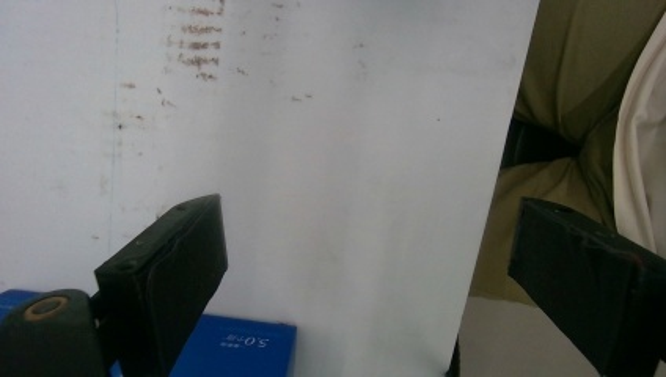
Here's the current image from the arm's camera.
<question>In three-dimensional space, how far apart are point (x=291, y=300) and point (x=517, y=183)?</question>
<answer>Around 294 mm.</answer>
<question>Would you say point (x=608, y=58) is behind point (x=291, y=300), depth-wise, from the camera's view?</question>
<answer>Yes.</answer>
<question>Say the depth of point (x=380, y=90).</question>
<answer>Around 253 mm.</answer>
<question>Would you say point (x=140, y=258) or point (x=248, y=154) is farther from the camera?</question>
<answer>Point (x=248, y=154).</answer>
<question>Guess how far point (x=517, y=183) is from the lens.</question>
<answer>Around 398 mm.</answer>
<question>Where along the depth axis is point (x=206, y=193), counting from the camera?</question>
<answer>Around 268 mm.</answer>
